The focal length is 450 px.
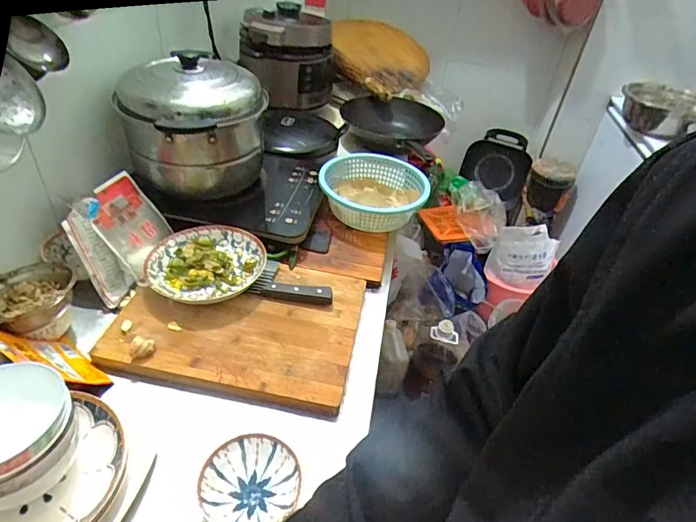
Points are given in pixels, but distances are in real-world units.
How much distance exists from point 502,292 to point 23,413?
1.722 m

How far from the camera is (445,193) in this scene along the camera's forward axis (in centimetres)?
208.7

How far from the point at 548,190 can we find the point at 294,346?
5.597 feet

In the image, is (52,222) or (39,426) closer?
(39,426)

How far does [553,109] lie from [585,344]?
2524 mm

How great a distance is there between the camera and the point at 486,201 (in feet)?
6.689

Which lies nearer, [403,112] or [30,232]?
[30,232]

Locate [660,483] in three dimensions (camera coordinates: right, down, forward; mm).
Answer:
(127, 90, 184)

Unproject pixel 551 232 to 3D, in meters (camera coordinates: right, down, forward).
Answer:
(0.900, -0.126, 2.002)

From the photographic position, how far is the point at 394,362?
154.3 cm

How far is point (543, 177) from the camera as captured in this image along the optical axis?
6.589ft

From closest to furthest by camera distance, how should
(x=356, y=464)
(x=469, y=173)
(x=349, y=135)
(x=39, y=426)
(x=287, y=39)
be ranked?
(x=356, y=464), (x=39, y=426), (x=287, y=39), (x=349, y=135), (x=469, y=173)

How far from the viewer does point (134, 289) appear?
2.537 feet

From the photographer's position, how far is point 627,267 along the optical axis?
203mm

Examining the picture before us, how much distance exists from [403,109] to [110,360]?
1244 millimetres

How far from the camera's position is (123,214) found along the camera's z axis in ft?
2.557

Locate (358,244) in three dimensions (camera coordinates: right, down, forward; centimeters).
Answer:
(2.2, -3.4, 95.3)

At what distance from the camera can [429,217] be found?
1.963m

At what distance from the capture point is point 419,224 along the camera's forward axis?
6.234 ft

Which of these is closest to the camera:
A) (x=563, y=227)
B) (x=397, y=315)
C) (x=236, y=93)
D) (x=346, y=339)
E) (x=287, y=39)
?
(x=346, y=339)

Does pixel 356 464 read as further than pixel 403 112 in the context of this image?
No

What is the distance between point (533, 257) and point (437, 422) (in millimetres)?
1652

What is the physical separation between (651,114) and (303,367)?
1.444 meters
